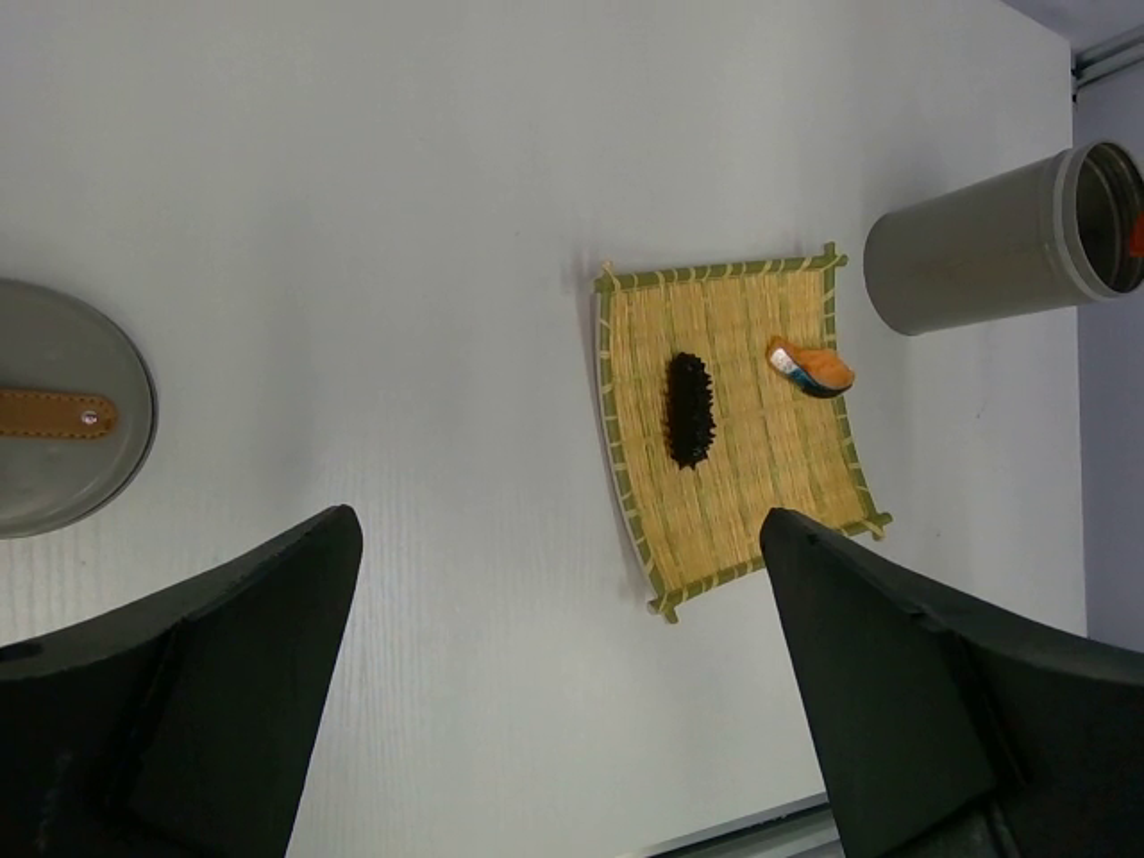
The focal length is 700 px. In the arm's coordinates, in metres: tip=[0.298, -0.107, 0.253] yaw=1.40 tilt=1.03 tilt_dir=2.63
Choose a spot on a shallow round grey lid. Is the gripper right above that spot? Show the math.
Shallow round grey lid: at (61, 347)
Spot straight below the gripper: (344, 502)
Gap right in the picture: about -0.122 m
Gap up in the picture: about 0.065 m
Picture right, in the arm's axes = (cos(yaw), sin(yaw)) = (cos(1.40), sin(1.40)) = (0.170, 0.985)
Picture up, in the arm's axes = (-sin(yaw), cos(yaw)) = (-0.985, 0.170)
Move = gap right * picture right + gap up * picture up = -0.122 * (0.170, 0.985) + 0.065 * (-0.985, 0.170) = (-0.085, -0.109) m
Goal = tip + move = (0.298, -0.107) + (-0.085, -0.109) = (0.213, -0.216) m
Length of the move = sqrt((-0.085)^2 + (-0.109)^2) = 0.138 m
Lined up (within 0.02 m)? 0.138 >= 0.02, so no
